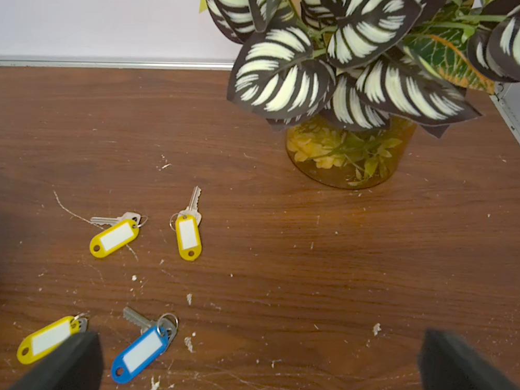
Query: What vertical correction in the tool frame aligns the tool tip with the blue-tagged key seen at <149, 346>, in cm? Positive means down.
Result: +18.0
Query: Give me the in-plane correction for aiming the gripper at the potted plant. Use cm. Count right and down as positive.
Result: (+6.1, -6.8)
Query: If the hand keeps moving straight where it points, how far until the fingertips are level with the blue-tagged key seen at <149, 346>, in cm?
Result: 13.5
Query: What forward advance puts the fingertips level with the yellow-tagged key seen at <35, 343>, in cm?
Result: 13.6
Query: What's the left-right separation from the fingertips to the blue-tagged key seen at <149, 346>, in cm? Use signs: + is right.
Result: -9.0
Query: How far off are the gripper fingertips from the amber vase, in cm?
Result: 30.6
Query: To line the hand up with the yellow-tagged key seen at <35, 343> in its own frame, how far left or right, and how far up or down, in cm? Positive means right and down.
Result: (-18.9, +18.0)
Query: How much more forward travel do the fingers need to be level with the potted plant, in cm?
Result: 13.2
